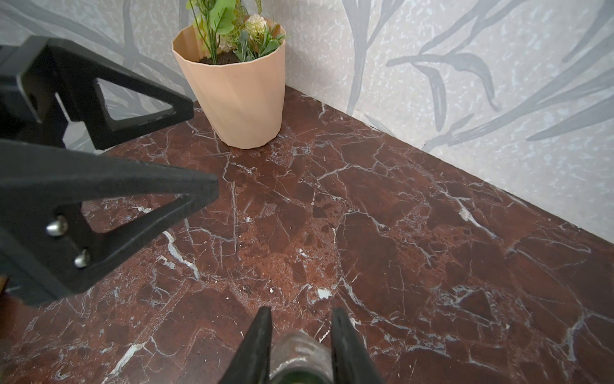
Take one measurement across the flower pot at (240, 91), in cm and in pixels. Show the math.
Real span ≈ 17.1 cm
Edges: (189, 83), (283, 97)
Span in pixels = √((283 − 189)² + (97 − 83)²) = 95 px
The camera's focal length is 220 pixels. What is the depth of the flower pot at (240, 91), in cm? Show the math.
Distance from the camera = focal length × real span / span in pixels = 220 × 17.1 / 95 = 39.6 cm
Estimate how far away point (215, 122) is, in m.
0.435
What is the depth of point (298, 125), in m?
0.538
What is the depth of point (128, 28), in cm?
47.1
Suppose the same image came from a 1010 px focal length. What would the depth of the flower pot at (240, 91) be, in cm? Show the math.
Distance from the camera = focal length × real span / span in pixels = 1010 × 17.1 / 95 = 181.8 cm
